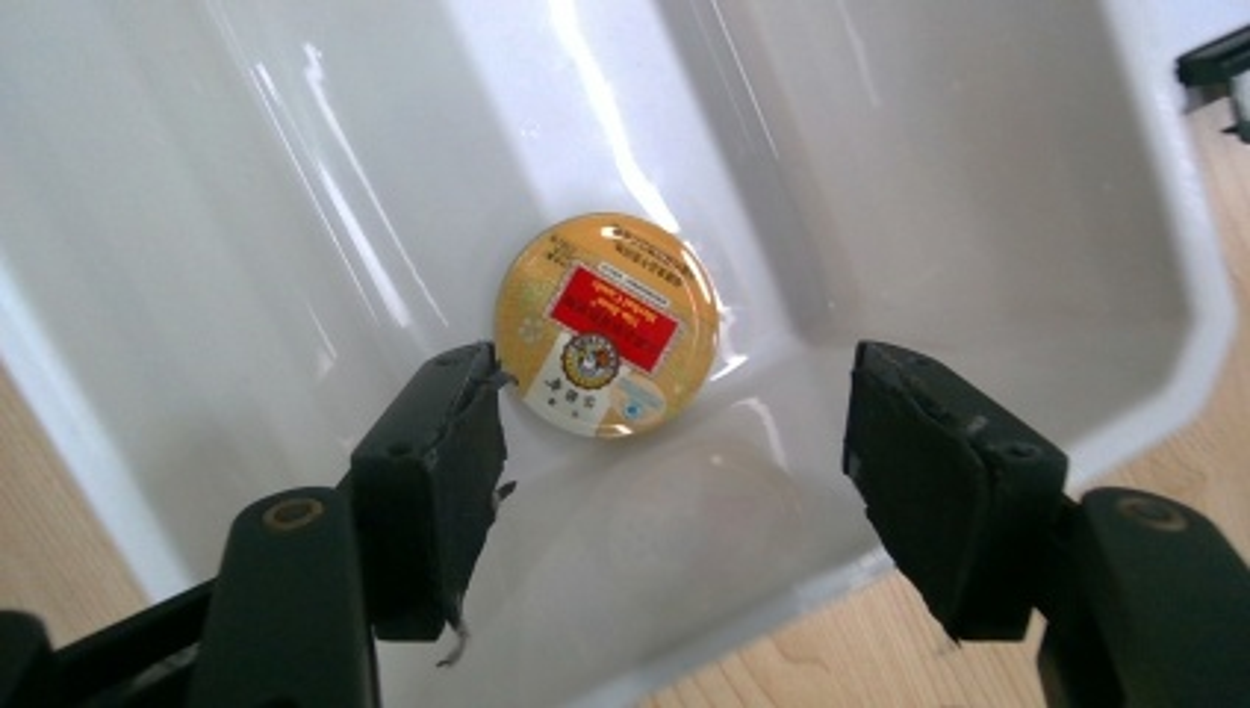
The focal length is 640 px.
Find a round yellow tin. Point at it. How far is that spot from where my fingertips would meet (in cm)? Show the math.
Where the fingertips would meet: at (674, 391), depth: about 11.2 cm
Round yellow tin: at (605, 311), depth: about 20.7 cm
Ahead = object depth - fingertip depth = 20.7 - 11.2 = 9.5 cm
Right of the fingertips: about -1.5 cm
Down from the fingertips: about -2.0 cm
Straight-line distance = sqrt(ahead^2 + right^2 + down^2) = sqrt(9.5^2 + (-1.5)^2 + (-2.0)^2) = 9.8 cm
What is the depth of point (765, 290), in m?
0.23
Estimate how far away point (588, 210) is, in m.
0.22
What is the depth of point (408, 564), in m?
0.07
